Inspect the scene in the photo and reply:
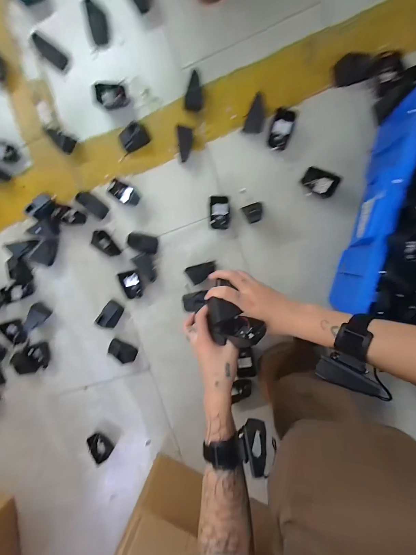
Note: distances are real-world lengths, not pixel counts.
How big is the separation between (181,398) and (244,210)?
482 mm

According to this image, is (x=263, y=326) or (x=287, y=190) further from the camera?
(x=287, y=190)

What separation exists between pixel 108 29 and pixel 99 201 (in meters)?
0.37

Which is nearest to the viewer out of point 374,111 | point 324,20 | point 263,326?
point 263,326

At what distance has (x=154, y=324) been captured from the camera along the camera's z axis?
0.57 m

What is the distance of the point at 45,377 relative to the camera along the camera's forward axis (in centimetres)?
61.5

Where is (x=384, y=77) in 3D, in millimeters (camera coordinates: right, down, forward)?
(320, -364, 436)

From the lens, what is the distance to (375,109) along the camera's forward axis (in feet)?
1.50

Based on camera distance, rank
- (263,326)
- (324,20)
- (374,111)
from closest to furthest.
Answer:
1. (263,326)
2. (374,111)
3. (324,20)

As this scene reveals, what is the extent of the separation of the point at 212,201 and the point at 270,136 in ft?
0.56

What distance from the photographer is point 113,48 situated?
0.53 meters

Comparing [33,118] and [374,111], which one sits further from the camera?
[33,118]

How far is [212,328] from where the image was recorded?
399 mm

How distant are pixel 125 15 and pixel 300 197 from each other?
0.53 meters

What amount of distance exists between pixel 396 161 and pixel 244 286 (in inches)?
11.61

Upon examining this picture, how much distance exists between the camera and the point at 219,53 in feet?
1.80

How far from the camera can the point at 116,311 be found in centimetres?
57.6

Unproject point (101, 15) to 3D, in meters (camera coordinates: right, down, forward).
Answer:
(-0.228, -0.560, 0.512)

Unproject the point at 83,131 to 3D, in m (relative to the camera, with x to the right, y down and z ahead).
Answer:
(-0.289, -0.339, 0.555)

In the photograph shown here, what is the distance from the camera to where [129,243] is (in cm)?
52.0

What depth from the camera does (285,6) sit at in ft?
1.66

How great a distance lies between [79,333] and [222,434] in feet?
1.37

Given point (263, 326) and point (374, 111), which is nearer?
point (263, 326)
